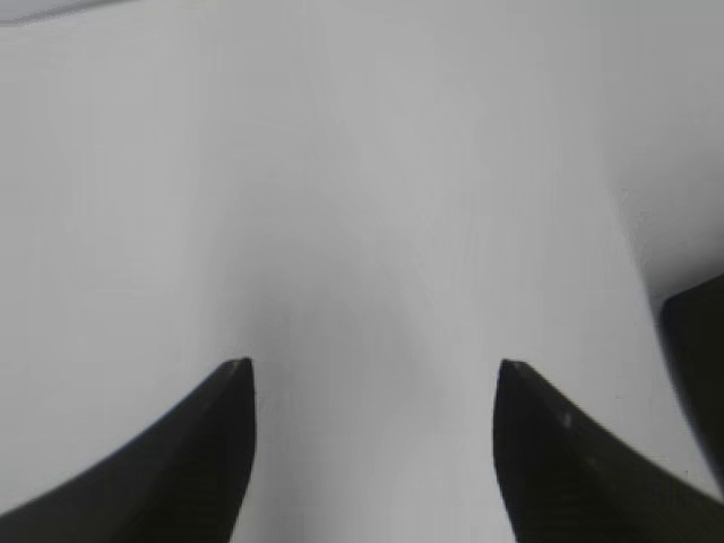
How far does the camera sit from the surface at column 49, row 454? 31.1 centimetres.
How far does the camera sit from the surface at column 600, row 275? 30.7 centimetres.
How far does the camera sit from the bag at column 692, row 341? 29.3 centimetres.
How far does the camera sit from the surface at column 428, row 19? 36.0 centimetres.
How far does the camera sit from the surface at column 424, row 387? 30.0 centimetres.
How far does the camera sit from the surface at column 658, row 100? 33.0 centimetres.
